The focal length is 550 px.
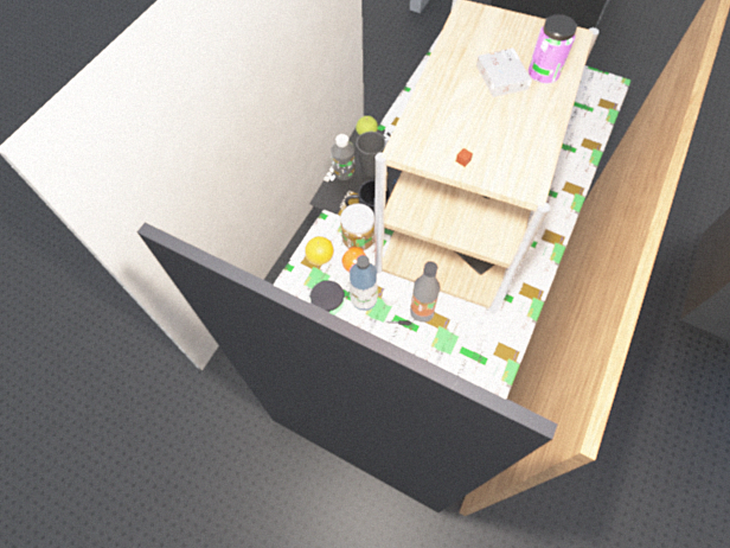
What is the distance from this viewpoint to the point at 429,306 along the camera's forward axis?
4.050 ft

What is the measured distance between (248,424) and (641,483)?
1.34 meters

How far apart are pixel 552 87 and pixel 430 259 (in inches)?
19.77

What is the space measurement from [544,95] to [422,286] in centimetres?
45.3

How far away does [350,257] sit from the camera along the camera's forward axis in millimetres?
1331

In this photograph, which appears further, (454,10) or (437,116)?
(454,10)

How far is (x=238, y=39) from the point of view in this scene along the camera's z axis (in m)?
1.37

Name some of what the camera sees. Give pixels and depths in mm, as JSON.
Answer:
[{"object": "bottle", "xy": [363, 284], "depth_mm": 1206}, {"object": "jar", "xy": [358, 227], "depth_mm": 1322}, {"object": "cup", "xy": [370, 146], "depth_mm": 1488}]

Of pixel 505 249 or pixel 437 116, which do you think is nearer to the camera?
pixel 437 116

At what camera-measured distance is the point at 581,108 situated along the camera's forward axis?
1619mm

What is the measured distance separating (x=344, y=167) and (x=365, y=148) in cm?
8.8

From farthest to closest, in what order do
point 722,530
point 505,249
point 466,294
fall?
point 722,530
point 466,294
point 505,249

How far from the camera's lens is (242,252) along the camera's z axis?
1.91 m

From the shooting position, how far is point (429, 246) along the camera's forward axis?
139.3 cm

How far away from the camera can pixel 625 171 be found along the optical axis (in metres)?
1.48

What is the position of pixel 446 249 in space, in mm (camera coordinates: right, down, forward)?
(206, -62, 1388)

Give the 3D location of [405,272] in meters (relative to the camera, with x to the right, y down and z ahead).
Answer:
(0.102, -0.005, 1.360)

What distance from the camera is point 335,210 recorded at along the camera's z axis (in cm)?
146.3
